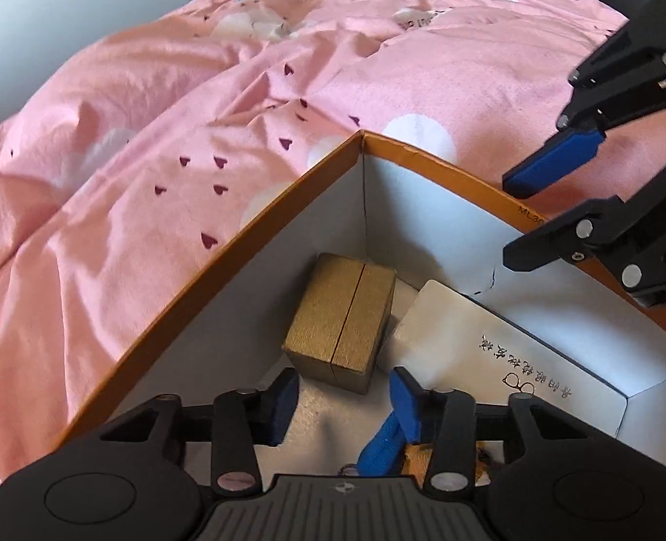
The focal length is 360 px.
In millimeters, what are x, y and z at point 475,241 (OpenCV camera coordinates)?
(70, -15, 169)

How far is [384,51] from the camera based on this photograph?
0.927 feet

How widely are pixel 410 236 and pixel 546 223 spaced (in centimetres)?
9.3

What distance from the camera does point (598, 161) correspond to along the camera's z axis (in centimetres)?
17.8

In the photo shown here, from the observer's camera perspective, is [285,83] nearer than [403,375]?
No

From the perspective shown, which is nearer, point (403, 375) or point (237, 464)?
point (237, 464)

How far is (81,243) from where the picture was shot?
0.877ft

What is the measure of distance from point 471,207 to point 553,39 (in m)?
0.281

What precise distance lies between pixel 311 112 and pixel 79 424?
307 millimetres

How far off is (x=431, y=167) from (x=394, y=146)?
0.020 m

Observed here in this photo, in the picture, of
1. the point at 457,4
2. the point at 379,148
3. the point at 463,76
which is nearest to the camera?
the point at 379,148

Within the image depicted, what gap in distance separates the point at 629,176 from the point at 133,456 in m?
0.267

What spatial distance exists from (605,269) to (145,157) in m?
0.404

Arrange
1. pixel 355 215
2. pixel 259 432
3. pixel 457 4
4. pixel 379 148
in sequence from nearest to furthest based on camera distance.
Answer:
pixel 259 432, pixel 379 148, pixel 355 215, pixel 457 4

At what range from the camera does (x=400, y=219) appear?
0.197 meters

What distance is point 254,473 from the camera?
6.1 centimetres

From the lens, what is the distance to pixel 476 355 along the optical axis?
7.34 inches

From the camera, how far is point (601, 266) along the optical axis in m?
0.122

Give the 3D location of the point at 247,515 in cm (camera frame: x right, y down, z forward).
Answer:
(-1.4, 4.0, 4.8)

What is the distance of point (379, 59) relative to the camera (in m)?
0.276

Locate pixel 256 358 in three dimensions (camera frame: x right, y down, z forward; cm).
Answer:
(-4.3, 4.9, 19.6)

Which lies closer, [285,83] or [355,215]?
[355,215]

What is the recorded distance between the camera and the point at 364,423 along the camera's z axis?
0.195 meters
